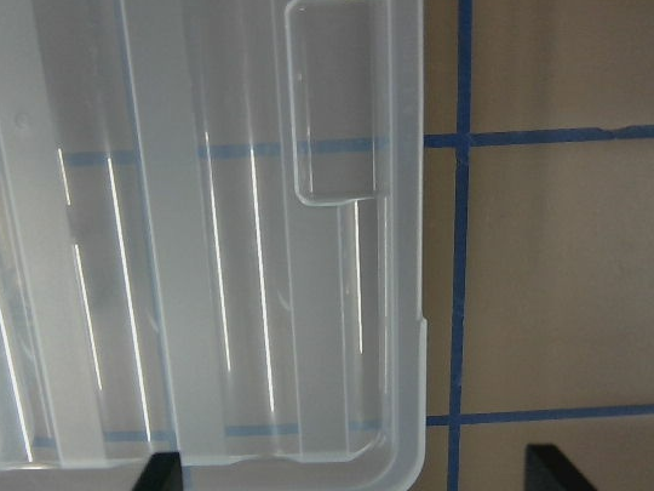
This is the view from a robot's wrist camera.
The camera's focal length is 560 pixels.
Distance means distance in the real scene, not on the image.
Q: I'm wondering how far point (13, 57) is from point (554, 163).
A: 37.6 cm
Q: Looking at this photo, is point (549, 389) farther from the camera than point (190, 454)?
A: yes
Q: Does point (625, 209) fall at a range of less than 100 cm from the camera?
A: yes
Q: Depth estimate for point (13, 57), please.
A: 32.3 cm
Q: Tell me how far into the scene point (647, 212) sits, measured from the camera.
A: 45.2 cm
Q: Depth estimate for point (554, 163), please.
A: 43.9 cm
